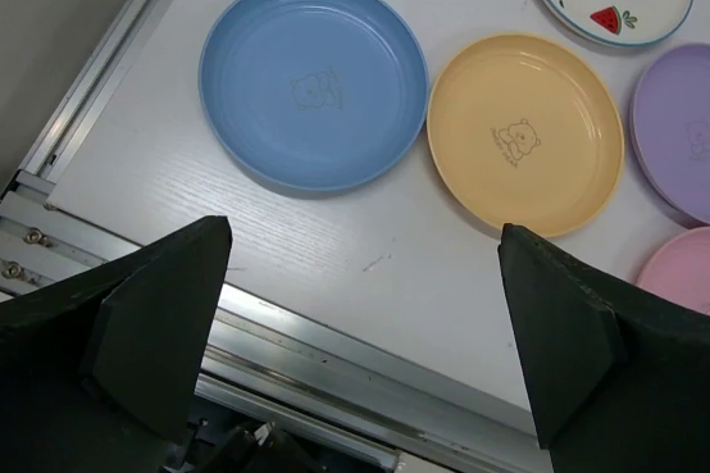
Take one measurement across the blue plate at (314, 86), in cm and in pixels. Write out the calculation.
Actual span ≈ 19.6 cm
Opposite edges: (201, 69), (427, 98)
Span in pixels = √((427 − 201)² + (98 − 69)²) = 228 px
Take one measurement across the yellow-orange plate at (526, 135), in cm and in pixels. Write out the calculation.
Actual span ≈ 19.5 cm
Opposite edges: (428, 117), (623, 150)
Span in pixels = √((623 − 428)² + (150 − 117)²) = 198 px
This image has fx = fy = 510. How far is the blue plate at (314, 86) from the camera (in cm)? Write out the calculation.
Distance = focal length × actual span / span in pixels = 510 × 19.6 / 228 = 43.8 cm
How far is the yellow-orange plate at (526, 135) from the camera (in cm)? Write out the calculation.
Distance = focal length × actual span / span in pixels = 510 × 19.5 / 198 = 50.2 cm
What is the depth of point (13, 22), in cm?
36.3
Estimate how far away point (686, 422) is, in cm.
6.0
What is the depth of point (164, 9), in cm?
45.1
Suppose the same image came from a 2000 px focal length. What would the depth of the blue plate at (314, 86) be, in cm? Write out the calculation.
Distance = focal length × actual span / span in pixels = 2000 × 19.6 / 228 = 171.9 cm
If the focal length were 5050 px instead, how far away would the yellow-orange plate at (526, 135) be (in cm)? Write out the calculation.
Distance = focal length × actual span / span in pixels = 5050 × 19.5 / 198 = 497.3 cm
